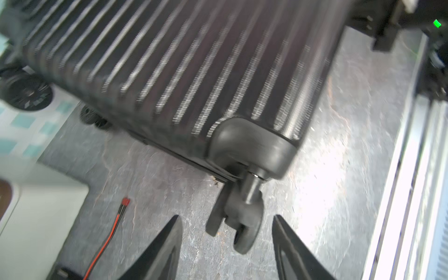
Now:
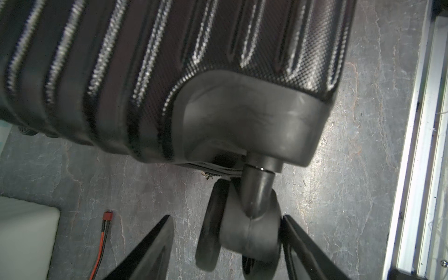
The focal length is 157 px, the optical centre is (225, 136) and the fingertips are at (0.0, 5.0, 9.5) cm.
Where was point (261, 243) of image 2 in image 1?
[249, 217]
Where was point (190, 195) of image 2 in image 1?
[195, 199]
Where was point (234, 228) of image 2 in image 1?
[233, 204]
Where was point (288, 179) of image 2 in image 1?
[280, 203]
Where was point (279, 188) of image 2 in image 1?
[271, 209]
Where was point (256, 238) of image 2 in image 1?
[246, 213]
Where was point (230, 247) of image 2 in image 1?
[229, 215]
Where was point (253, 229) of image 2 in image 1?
[245, 208]
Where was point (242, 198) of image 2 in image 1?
[241, 190]
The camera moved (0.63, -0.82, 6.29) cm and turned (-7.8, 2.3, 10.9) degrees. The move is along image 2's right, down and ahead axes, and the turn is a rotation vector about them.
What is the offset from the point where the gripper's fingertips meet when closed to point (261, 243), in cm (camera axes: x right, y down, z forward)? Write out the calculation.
Same point in image 1: (249, 217)
Lens distortion: small
Corrected for the turn = (249, 217) rotated by (7.8, -2.3, -10.9) degrees = (253, 186)
Parallax in y = 186 - 243 = -57 px
Pixels from centre = 186 - 136 = 50 px
Depth = (focal length * move down - pixels from centre * move ahead) / parallax = (157 * (-0.82) - 50 * 6.29) / (-57) = (-128.74 - 314.5) / (-57) = -443.24 / (-57) = 7.8 cm
Right of the camera ≈ 1.8 cm
Down from the camera ≈ 5.0 cm
From the fingertips = (right, down, depth) - fingertips = (1.8, 5.0, 7.8) - (0.0, 5.0, 9.5) = (1.8, 0.0, -1.7) cm
If I closed now, would that point be between the fingertips? yes
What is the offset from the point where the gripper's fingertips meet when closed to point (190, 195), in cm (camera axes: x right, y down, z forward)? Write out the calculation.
Same point in image 1: (195, 199)
Lens distortion: small, but non-square pixels can throw off triangulation
Depth ≈ 27.0 cm
Right of the camera ≈ -6.0 cm
Down from the camera ≈ 9.6 cm
From the fingertips = (right, down, depth) - fingertips = (-6.0, 9.6, 27.0) - (0.0, 5.0, 9.5) = (-6.0, 4.6, 17.5) cm
If I closed now, would that point be between the fingertips? no
